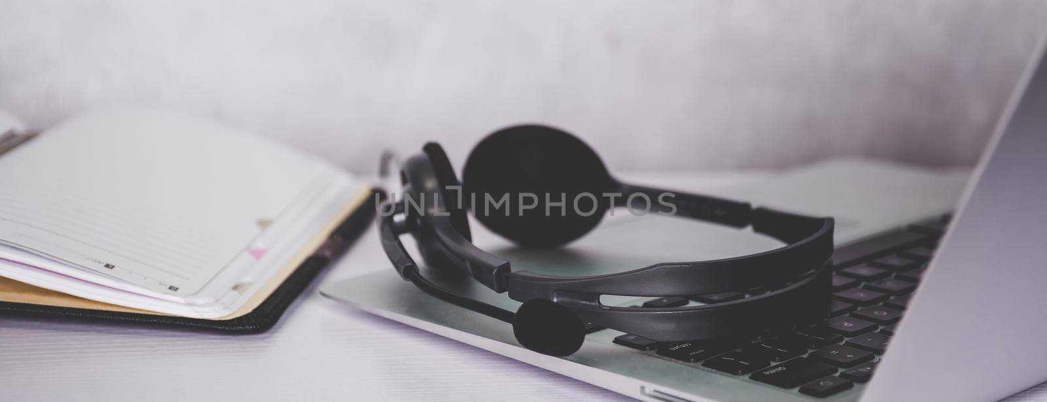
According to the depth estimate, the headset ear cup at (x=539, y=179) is 516 millimeters from the camera.
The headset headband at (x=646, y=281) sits 392 millimeters from the camera.
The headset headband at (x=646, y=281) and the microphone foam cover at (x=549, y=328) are 36 millimeters apart.
